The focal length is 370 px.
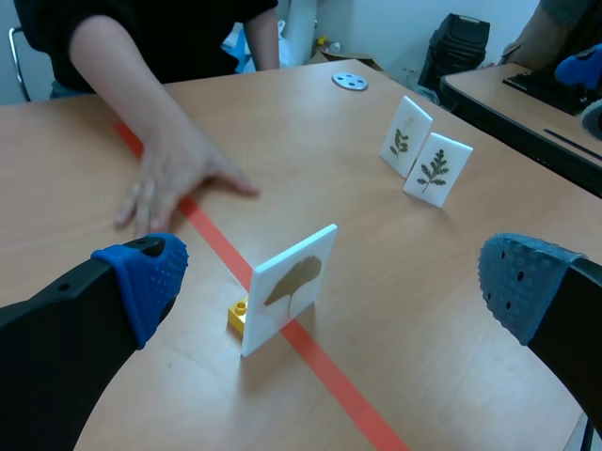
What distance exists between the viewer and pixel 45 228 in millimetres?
359

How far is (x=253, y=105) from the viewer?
599 mm

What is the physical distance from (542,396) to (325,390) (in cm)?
20.0

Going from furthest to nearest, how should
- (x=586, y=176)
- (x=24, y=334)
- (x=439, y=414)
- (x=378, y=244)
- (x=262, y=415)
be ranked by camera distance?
(x=586, y=176) > (x=378, y=244) > (x=439, y=414) > (x=262, y=415) > (x=24, y=334)

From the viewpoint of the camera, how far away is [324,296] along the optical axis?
0.363m

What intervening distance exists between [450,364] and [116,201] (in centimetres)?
37.7

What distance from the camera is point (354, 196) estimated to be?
1.587 feet

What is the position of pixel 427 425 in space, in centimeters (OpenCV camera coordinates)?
(9.8, 15.5, 29.3)

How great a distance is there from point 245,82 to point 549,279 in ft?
2.127

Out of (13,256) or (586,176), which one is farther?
(586,176)

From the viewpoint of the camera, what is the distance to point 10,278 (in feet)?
1.039

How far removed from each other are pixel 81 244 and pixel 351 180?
33.0cm

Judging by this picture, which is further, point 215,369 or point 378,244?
point 378,244

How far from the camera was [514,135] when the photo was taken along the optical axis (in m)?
0.778

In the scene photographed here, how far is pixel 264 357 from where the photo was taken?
1.012ft

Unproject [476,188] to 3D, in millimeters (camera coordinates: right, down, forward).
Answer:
(261, -67, 559)

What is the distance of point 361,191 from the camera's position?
49.6 cm
